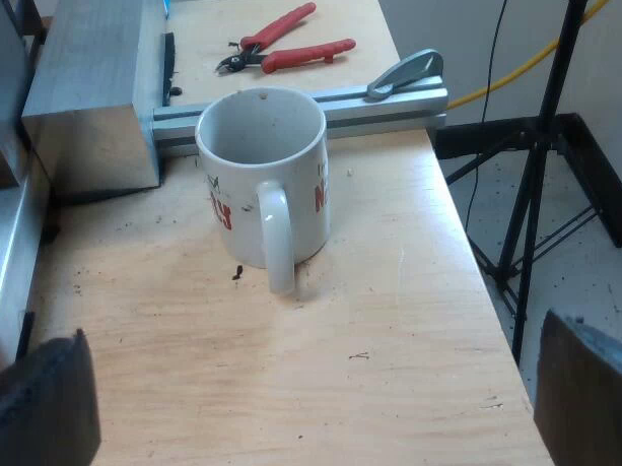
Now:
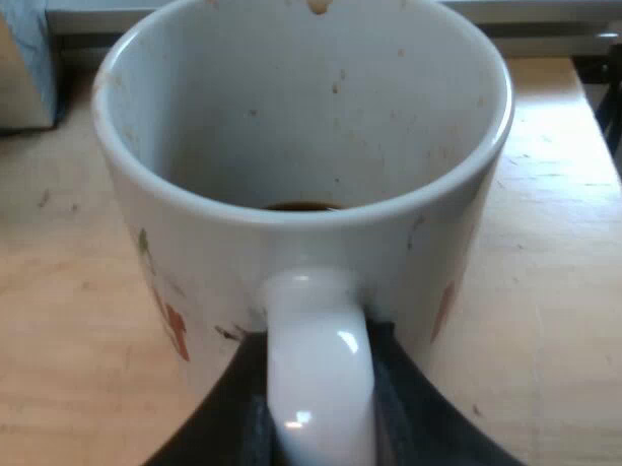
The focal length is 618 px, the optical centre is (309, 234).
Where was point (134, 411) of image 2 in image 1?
[214, 301]
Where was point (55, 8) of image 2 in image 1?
[156, 127]
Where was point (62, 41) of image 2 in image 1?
[159, 144]
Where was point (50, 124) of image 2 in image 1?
[157, 184]
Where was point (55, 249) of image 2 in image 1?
[167, 240]
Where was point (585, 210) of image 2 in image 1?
[427, 201]
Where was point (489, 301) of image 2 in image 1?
[377, 245]
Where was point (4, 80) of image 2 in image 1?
[138, 163]
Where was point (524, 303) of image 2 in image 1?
[394, 244]
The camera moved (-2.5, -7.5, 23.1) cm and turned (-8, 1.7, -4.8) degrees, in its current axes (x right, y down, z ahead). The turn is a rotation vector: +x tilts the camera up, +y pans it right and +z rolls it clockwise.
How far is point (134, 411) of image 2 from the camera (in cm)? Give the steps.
In image 1: (214, 301)
Lens distortion: small
With the camera's turn undone = (214, 301) rotated by (8, -1.7, 4.8) degrees = (194, 206)
Shift in y = 206 - 411 = -205 px
Pixels from centre = 206 - 234 = -28 px
Depth = (focal length * move down - pixels from centre * move ahead) / shift = (618 * (-7.5) - (-28) * 23.1) / (-205) = (-4635 - (-646.8)) / (-205) = -3988.2 / (-205) = 19.5 cm
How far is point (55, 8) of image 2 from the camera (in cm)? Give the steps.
In image 1: (156, 127)
Lens distortion: small
With the camera's turn undone = (156, 127) rotated by (8, -1.7, 4.8) degrees = (144, 20)
Shift in x = 144 - 55 = 89 px
Pixels from centre = 144 - 309 = -165 px
Depth = (focal length * move right - pixels from centre * move ahead) / shift = (618 * (-2.5) - (-165) * 23.1) / 89 = (-1545 - (-3811.5)) / 89 = 2266.5 / 89 = 25.5 cm
